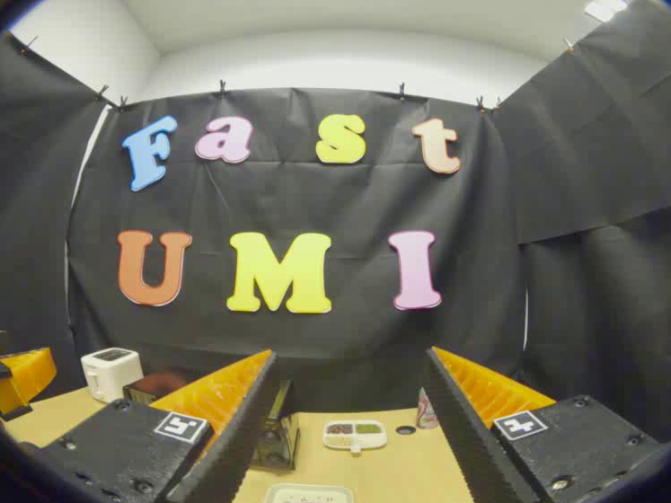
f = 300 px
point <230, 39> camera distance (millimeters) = 1710
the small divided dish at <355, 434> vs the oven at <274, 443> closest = oven
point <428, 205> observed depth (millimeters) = 1047
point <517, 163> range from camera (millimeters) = 984
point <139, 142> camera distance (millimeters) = 975
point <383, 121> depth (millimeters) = 1128
